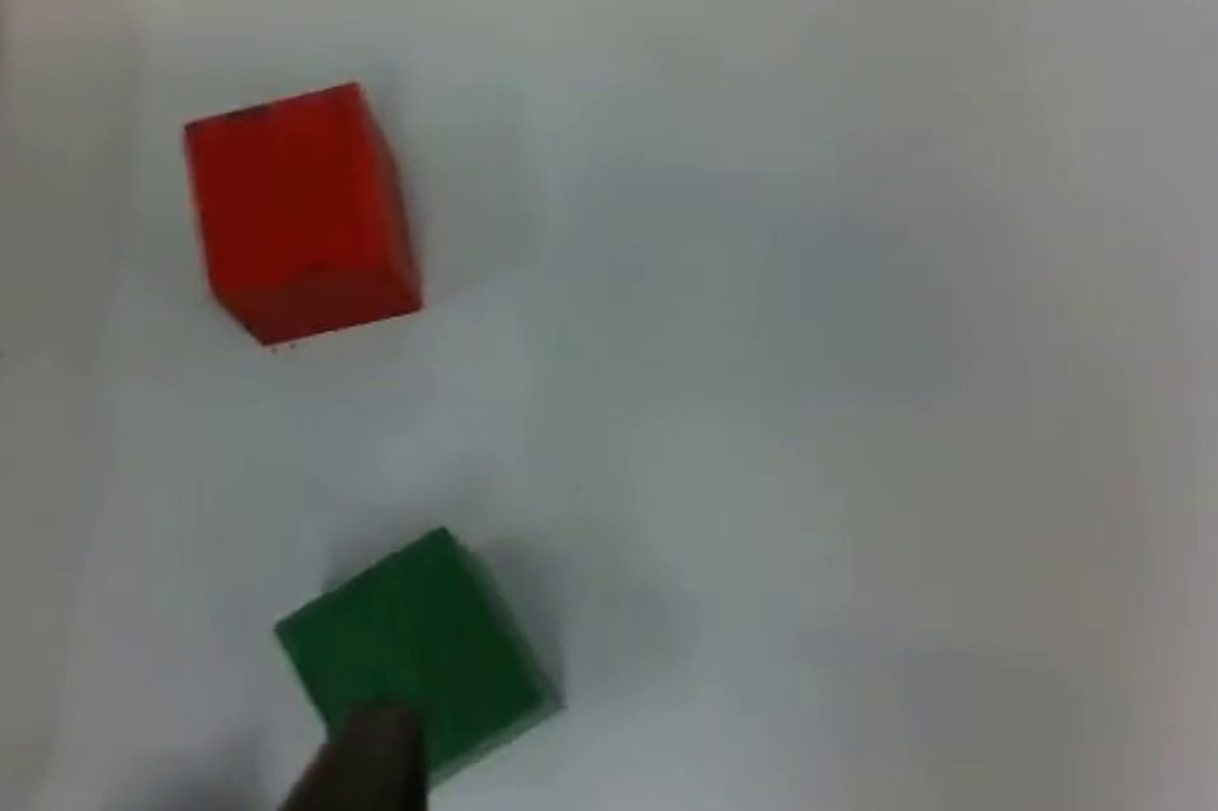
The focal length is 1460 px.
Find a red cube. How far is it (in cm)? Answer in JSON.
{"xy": [296, 190], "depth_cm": 38.1}
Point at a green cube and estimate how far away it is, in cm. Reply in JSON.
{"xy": [420, 629], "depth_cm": 34.6}
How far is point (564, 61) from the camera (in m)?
0.434
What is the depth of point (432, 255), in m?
0.424
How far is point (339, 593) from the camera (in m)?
0.351
